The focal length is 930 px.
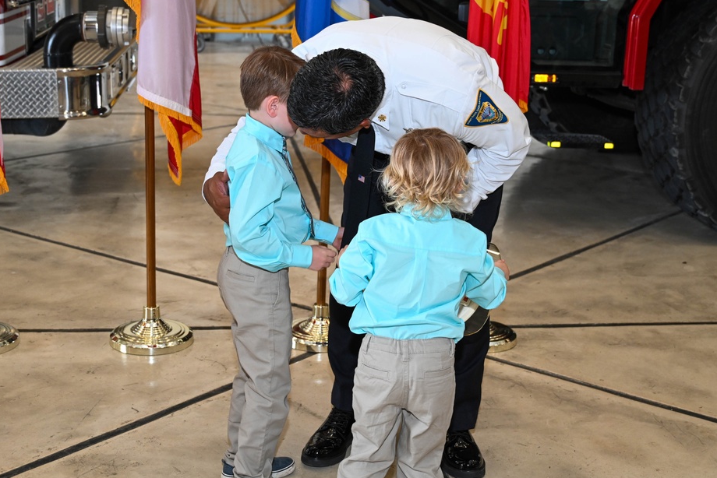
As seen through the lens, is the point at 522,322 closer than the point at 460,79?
No

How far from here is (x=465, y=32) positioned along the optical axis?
4.61 meters

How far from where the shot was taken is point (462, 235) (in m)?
2.15

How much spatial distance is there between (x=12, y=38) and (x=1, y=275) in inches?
53.7

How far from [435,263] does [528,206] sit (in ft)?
11.7

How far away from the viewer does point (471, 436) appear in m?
2.88

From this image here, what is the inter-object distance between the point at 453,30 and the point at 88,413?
8.71 feet

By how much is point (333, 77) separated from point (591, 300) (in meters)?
2.40

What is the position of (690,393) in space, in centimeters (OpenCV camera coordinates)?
(118, 55, 330)

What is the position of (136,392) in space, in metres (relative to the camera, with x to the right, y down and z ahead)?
(-0.75, 0.52, 3.13)

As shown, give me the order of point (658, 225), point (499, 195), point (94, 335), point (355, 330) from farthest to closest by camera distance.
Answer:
point (658, 225) → point (94, 335) → point (499, 195) → point (355, 330)

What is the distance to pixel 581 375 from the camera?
3411mm

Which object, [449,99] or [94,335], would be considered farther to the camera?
[94,335]

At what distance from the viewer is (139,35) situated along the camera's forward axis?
324 cm

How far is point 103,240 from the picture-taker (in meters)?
4.65

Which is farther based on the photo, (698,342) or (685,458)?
(698,342)

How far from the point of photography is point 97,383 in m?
3.19

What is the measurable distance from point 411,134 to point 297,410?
1318 mm

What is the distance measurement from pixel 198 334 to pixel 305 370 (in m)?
0.52

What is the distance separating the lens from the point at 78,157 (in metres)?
6.31

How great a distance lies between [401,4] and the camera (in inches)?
180

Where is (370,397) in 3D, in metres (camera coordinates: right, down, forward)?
(0.03, 0.37, 2.18)

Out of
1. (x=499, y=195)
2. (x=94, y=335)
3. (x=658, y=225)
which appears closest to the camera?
(x=499, y=195)
